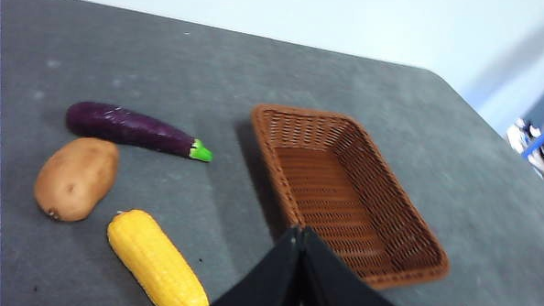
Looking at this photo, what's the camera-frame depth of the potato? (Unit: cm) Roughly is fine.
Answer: 38 cm
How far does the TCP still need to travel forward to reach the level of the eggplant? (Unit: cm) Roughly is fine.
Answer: 35 cm
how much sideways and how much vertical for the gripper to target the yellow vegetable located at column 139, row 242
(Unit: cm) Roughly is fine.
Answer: left 14 cm / down 13 cm
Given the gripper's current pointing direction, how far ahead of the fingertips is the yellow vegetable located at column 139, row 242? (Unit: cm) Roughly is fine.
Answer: 21 cm
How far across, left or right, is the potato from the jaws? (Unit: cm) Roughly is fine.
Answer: left 20 cm
